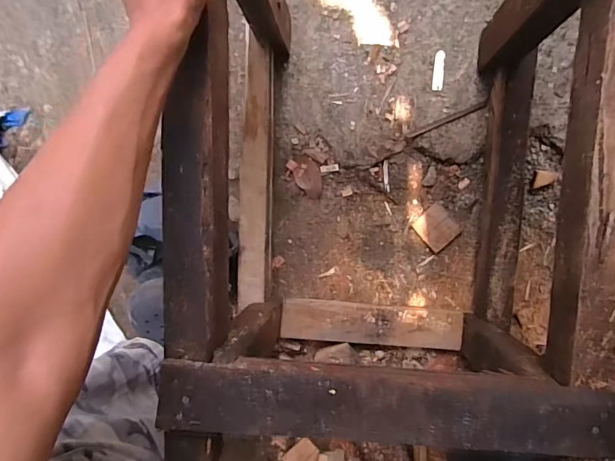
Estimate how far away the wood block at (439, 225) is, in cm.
72.9
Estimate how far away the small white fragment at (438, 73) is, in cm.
67.2
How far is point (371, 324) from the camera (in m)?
0.682
